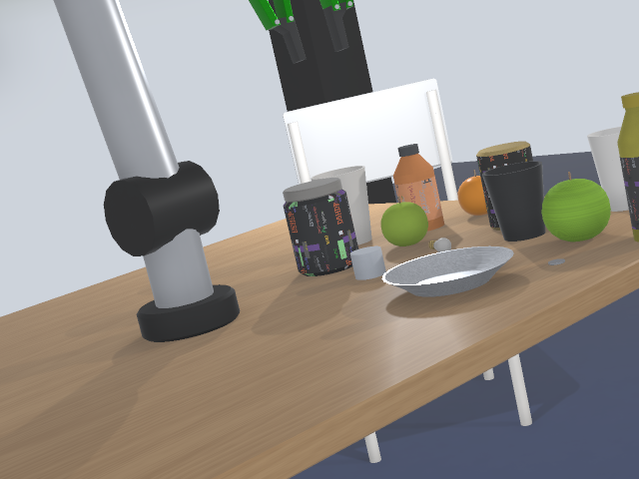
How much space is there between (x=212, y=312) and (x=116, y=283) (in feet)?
1.663

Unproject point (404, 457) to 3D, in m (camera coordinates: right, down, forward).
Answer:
(0.206, 0.525, 2.489)

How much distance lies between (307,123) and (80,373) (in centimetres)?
166.7

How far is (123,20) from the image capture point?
1.223m

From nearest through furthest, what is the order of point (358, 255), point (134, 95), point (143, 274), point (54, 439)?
point (54, 439)
point (134, 95)
point (358, 255)
point (143, 274)

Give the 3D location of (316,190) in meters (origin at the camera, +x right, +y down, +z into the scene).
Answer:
(-0.005, -0.065, 1.363)

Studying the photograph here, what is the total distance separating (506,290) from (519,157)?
0.331 metres

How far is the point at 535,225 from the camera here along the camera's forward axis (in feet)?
4.330

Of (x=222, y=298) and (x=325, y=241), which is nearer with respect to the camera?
(x=222, y=298)

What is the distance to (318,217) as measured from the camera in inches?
53.74

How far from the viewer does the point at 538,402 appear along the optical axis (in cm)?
264.2

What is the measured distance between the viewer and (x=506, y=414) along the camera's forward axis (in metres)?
2.611

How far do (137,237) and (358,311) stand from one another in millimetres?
274

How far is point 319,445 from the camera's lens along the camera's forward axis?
2.728 ft

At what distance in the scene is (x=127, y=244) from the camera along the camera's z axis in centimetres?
122.3

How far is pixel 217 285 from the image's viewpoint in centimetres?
129.7

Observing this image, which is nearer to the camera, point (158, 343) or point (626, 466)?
point (158, 343)
